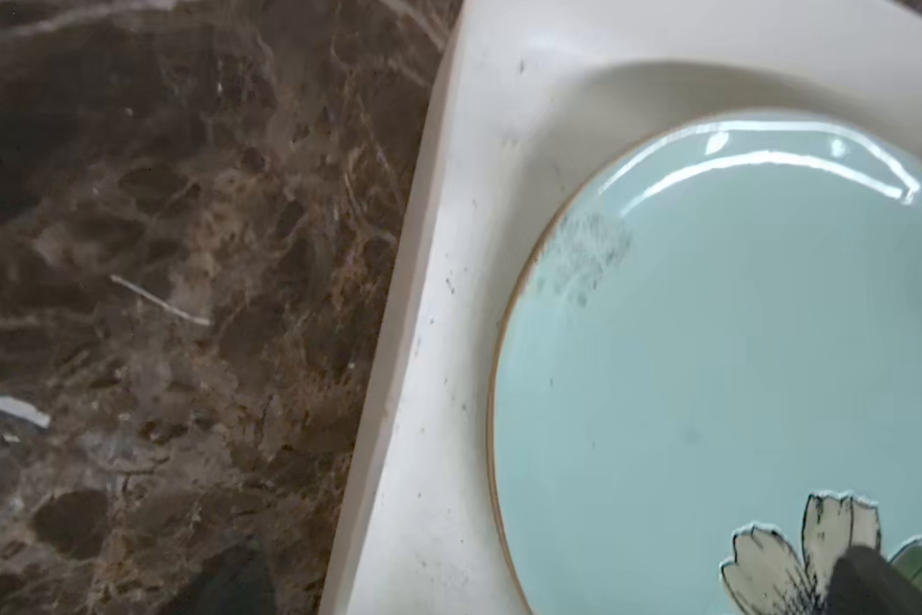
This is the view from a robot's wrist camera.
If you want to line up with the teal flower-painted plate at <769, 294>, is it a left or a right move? right
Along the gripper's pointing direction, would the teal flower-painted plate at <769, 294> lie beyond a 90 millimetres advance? yes
